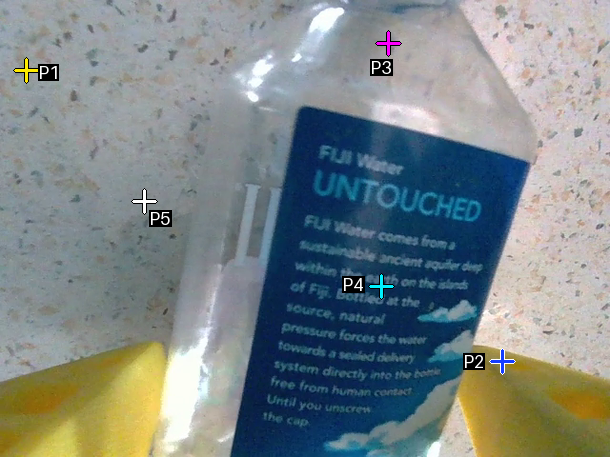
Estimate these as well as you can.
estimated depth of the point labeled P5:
10 cm
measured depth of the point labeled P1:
9 cm
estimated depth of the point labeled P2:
8 cm
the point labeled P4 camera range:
6 cm
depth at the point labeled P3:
9 cm
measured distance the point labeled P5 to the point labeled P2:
10 cm
